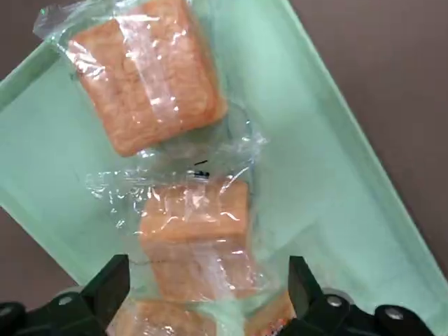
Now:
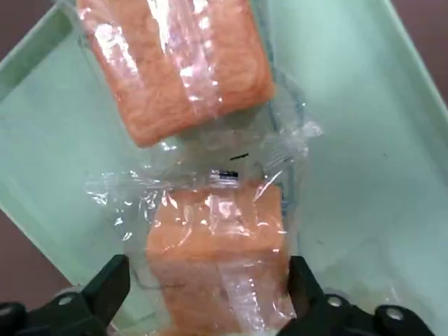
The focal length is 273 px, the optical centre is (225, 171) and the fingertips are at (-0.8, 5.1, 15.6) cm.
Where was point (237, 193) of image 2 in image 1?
[207, 189]
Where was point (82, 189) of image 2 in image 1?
[76, 186]
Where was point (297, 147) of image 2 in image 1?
[248, 155]
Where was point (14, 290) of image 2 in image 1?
[13, 284]
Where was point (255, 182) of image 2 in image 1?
[221, 180]
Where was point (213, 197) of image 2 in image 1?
[188, 192]
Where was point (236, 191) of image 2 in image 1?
[206, 187]
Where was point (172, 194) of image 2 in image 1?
[155, 189]
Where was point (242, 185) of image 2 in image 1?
[211, 182]
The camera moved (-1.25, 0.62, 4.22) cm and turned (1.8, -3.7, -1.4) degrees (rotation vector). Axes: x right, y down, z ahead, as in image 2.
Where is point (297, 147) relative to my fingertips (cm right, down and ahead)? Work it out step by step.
Match in image 1: (248, 155)
Lens distortion: small
Corrected for the turn = (248, 155) rotated by (-1.8, 3.7, 1.4) degrees = (266, 164)
Disparity in x = 266 − 297 = -31 px
Pixels from centre = 266 − 225 = 41 px
Depth = (focal length × move right − pixels from centre × move ahead) / disparity = (273 × (-1.25) − 41 × 4.22) / (-31) = (-341.25 − 173.02) / (-31) = -514.27 / (-31) = 16.6 cm
Right of the camera = (x − centre x) × depth / focal length = (297 − 225) × 16.6 / 273 = 4.4 cm
Down from the camera = (y − centre y) × depth / focal length = (147 − 171) × 16.6 / 273 = -1.5 cm
From the fingertips = (right, down, depth) − fingertips = (4.4, -1.5, 16.6) − (-0.8, 5.1, 15.6) = (5.2, -6.6, 1.0) cm
Between the fingers? no
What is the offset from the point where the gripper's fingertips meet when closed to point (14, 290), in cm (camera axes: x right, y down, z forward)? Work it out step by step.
Match in image 1: (13, 284)
Lens distortion: small
Corrected for the turn = (13, 284) rotated by (-1.8, 3.7, 1.4) degrees = (35, 284)
Disparity in x = 35 − 14 = 21 px
Pixels from centre = 35 − 225 = -190 px
Depth = (focal length × move right − pixels from centre × move ahead) / disparity = (273 × (-1.25) − (-190) × 4.22) / 21 = (-341.25 − (-801.8)) / 21 = 460.55 / 21 = 21.9 cm
Right of the camera ≈ -17.1 cm
Down from the camera ≈ 9.7 cm
From the fingertips = (right, down, depth) − fingertips = (-17.1, 9.7, 21.9) − (-0.8, 5.1, 15.6) = (-16.3, 4.6, 6.3) cm
Between the fingers? no
